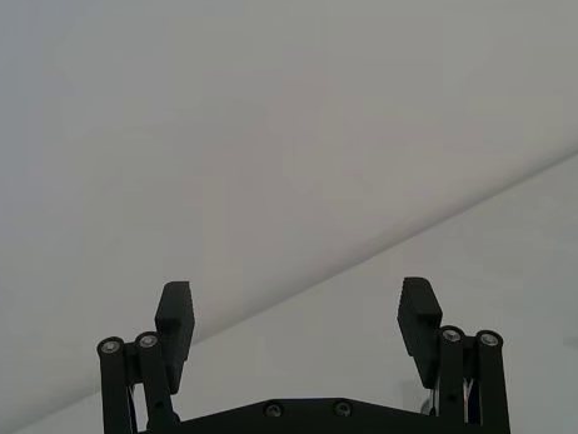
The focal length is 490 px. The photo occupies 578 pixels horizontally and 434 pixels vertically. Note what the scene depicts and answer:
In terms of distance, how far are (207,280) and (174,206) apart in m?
0.07

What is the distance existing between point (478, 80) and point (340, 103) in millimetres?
145

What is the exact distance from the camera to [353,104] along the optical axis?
1.285 feet

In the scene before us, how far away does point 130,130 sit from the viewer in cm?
31.2

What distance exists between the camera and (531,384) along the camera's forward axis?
0.26 meters

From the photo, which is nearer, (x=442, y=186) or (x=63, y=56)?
(x=63, y=56)

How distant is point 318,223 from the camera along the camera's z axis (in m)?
0.41

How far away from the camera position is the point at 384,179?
0.43 meters

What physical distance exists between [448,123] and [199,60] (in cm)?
23.6

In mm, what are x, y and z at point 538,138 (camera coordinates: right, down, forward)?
(253, -80, 504)

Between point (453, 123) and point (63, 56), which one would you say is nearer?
point (63, 56)

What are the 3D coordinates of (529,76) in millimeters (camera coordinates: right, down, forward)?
(225, -130, 466)

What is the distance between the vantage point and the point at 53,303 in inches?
12.81

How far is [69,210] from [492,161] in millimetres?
387

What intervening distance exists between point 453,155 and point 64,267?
0.34 meters

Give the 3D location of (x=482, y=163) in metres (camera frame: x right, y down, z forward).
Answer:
(0.188, -0.052, 0.483)

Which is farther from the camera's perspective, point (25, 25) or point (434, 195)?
point (434, 195)

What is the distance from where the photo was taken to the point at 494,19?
1.424ft

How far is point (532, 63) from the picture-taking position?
1.514ft

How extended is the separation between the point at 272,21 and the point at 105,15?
0.363 ft

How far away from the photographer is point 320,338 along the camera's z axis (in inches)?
12.87
